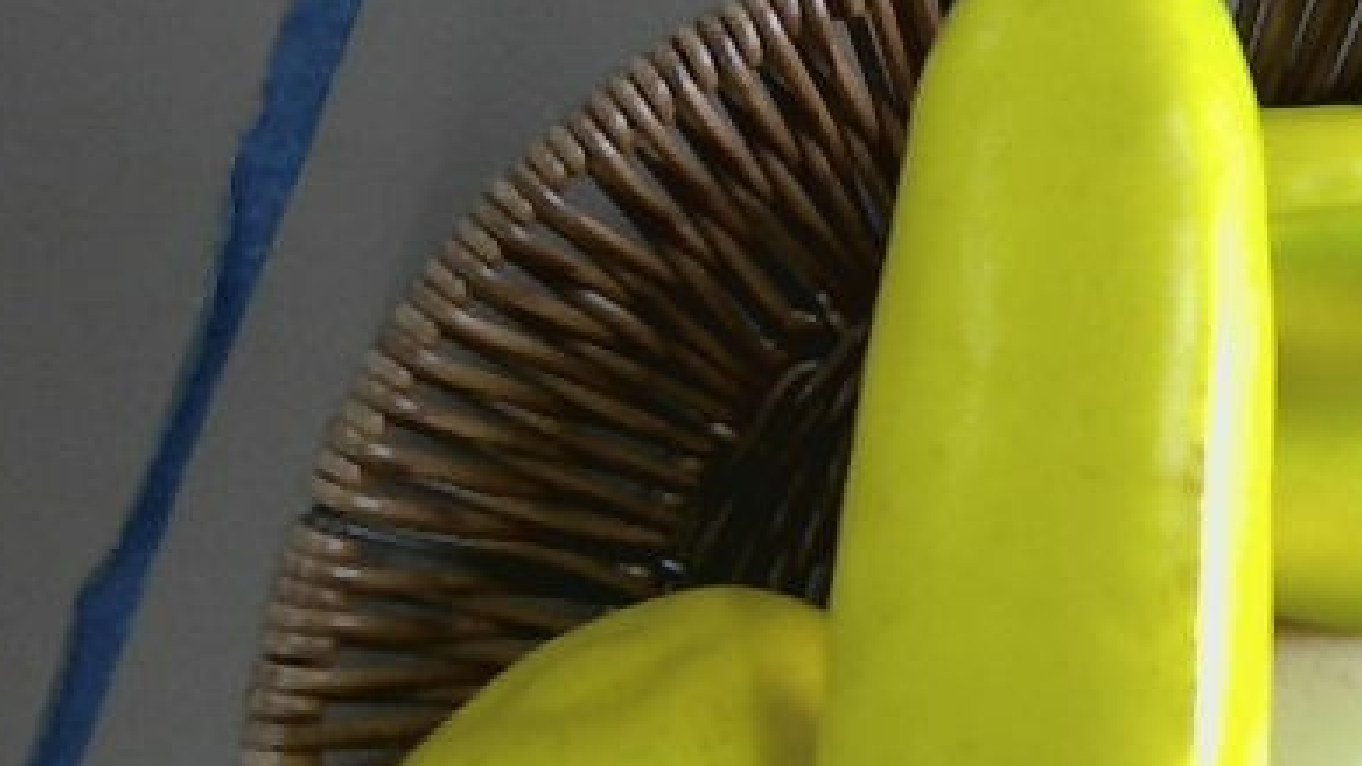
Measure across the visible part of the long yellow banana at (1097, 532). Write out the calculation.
Physical size ≈ 3.9 cm
Edges: (841, 525), (1268, 538)
Size in pixels = √((1268 − 841)² + (538 − 525)²) = 427 px
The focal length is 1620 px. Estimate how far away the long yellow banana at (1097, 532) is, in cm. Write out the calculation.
Distance = focal length × physical size / size in pixels = 1620 × 3.9 / 427 = 14.8 cm
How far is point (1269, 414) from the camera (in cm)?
15.1
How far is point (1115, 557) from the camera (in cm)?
14.0
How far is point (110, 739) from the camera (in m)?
0.238
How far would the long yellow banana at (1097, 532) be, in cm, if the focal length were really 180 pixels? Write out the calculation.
Distance = focal length × physical size / size in pixels = 180 × 3.9 / 427 = 1.6 cm
